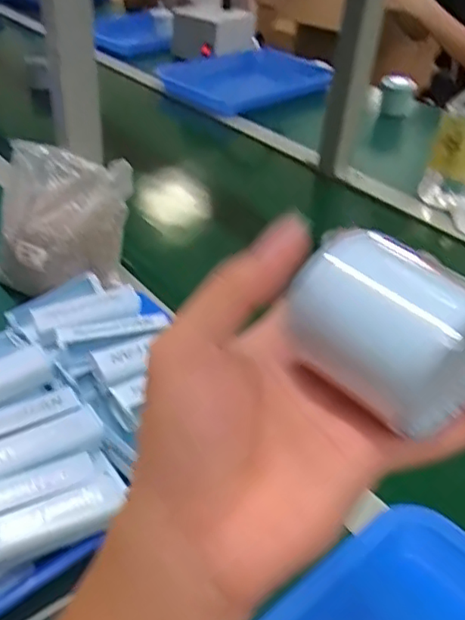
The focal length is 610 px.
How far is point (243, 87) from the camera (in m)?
1.270
